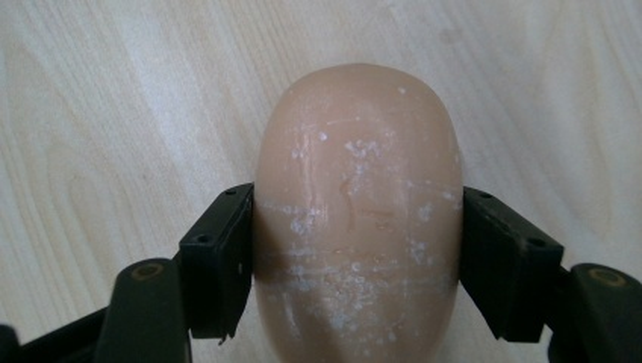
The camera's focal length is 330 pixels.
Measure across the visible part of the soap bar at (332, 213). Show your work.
Real size ~ 4.7 cm
Endpoints: (255, 213), (461, 213)
Size in the image = 461 - 255 = 206 px
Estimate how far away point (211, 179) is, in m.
0.117
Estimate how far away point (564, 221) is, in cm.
11.8
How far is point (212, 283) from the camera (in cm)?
6.4
